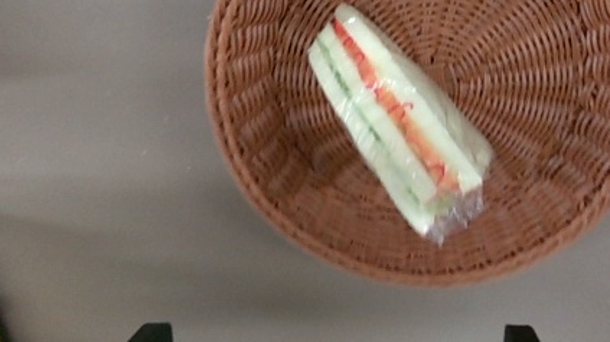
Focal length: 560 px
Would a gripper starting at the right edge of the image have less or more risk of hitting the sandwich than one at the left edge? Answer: More.
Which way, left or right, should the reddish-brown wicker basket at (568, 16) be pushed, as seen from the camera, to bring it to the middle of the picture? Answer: Left.
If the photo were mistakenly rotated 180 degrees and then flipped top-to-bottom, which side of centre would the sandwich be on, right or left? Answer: Left.
